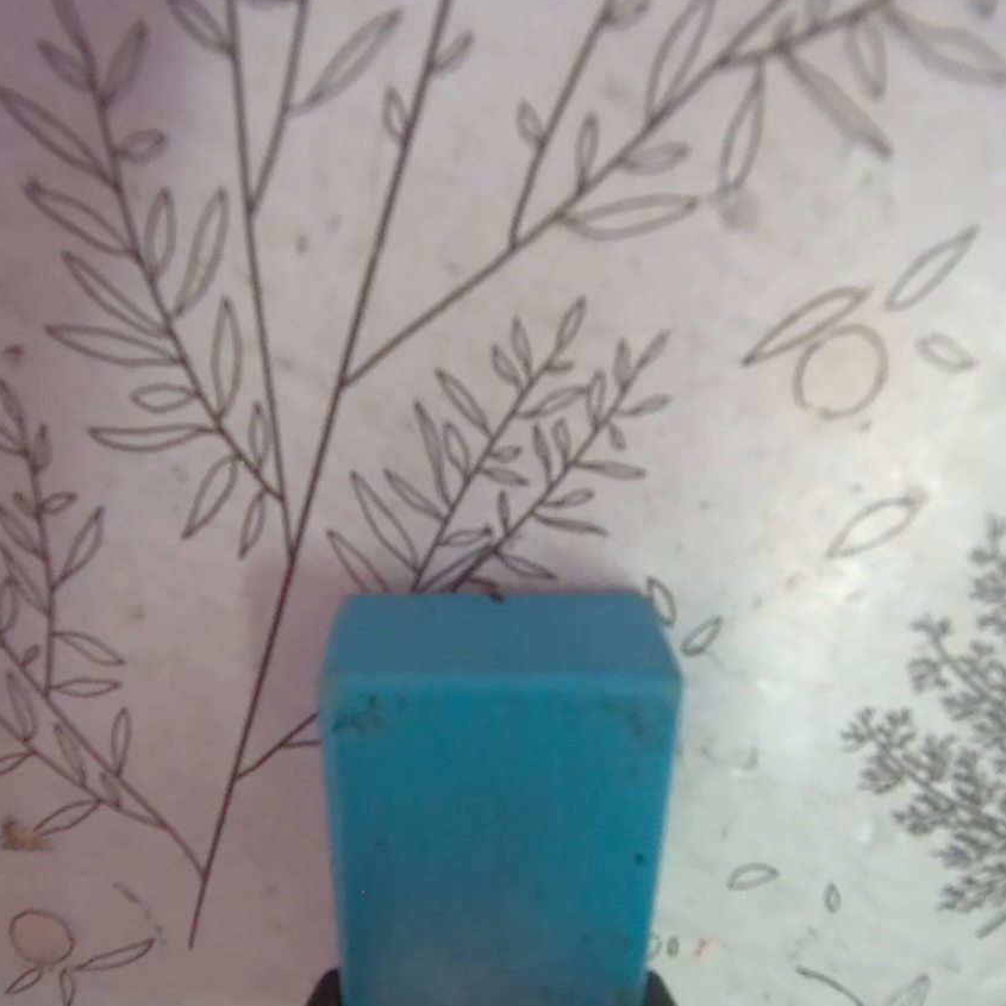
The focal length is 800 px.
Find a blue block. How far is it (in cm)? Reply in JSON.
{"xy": [500, 714], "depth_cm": 6.4}
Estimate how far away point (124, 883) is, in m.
0.091
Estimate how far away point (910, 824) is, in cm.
8.4
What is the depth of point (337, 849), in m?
0.068
